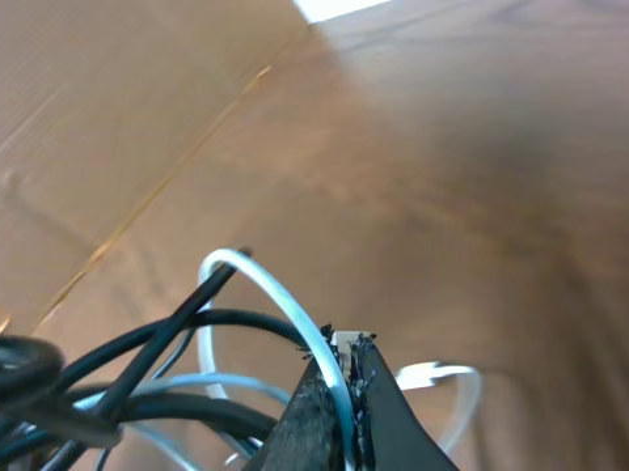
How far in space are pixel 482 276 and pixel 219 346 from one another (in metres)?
0.242

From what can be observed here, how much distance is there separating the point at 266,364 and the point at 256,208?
0.721ft

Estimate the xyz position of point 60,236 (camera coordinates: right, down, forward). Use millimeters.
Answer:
(-428, 1, 738)

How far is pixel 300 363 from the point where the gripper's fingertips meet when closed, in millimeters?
219

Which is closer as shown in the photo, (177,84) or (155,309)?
(155,309)

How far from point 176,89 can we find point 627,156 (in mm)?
706

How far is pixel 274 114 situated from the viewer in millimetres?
660

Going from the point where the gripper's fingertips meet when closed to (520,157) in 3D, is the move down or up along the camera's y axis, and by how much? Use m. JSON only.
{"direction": "up", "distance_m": 0.088}

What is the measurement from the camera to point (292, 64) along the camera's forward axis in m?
0.760

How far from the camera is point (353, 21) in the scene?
69.8 centimetres

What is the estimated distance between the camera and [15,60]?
2.113 ft

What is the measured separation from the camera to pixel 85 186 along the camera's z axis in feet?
2.408

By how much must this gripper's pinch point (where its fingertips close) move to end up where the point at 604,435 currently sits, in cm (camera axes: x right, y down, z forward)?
(11.4, 4.7, 7.2)

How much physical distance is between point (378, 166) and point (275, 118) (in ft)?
0.999

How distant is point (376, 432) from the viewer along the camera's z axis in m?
0.063

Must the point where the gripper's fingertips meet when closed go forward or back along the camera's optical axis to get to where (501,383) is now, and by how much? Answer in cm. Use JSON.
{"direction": "forward", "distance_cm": 11.1}

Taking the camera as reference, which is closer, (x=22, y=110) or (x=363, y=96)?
(x=363, y=96)

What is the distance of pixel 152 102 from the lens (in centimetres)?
74.7

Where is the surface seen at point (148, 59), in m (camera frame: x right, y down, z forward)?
(-0.278, -0.297, 0.725)

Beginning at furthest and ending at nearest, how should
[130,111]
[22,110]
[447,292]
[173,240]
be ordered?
[130,111] > [22,110] > [173,240] > [447,292]

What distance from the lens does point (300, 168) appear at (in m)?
0.491

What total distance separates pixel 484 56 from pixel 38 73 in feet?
2.109

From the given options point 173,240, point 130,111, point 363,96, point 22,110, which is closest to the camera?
point 363,96

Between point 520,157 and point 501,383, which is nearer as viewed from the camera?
point 501,383

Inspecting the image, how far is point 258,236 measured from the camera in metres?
0.461

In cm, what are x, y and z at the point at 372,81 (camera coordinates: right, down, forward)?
(7.1, -18.7, 51.0)

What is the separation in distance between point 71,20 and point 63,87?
0.100m
